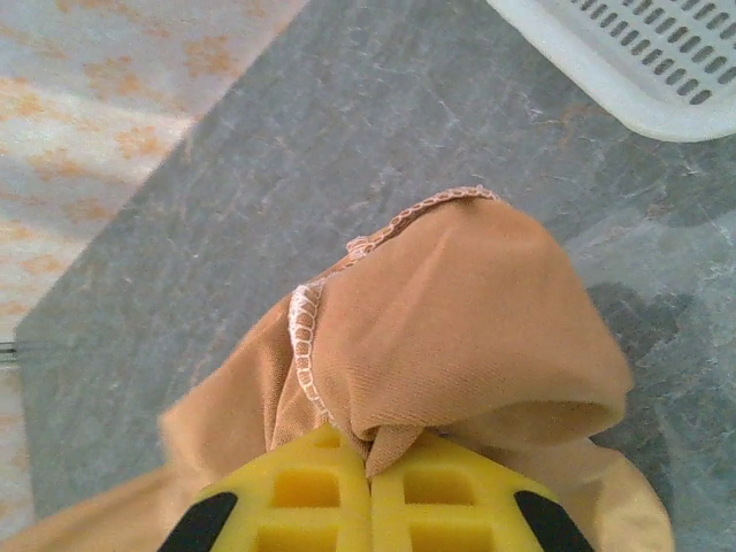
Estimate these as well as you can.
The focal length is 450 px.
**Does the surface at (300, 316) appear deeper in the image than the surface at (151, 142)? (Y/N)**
N.

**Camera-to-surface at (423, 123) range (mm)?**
355 millimeters.

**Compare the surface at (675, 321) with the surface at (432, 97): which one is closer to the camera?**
The surface at (675, 321).

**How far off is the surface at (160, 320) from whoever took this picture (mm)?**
535 millimeters.

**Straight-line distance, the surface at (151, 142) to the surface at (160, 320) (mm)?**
214 millimeters.

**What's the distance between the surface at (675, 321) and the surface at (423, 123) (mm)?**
221 millimeters.

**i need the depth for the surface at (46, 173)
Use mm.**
517 millimeters.

